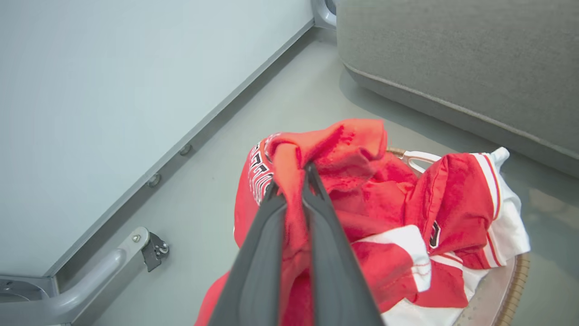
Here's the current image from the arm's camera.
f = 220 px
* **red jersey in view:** yes
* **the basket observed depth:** 8 inches
